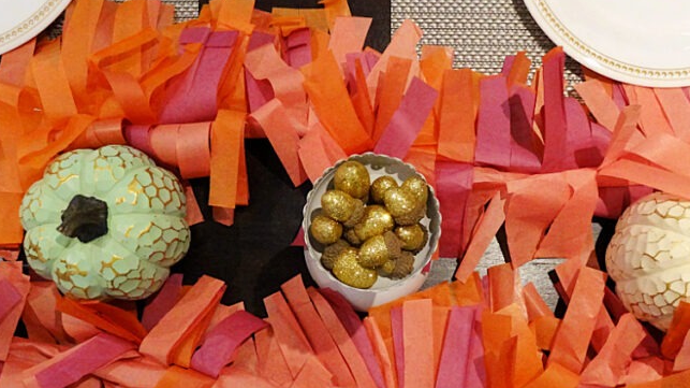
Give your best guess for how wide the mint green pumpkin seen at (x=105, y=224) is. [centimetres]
13.8

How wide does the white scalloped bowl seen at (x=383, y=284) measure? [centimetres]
11.6

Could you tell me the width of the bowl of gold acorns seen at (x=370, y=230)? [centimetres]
11.2

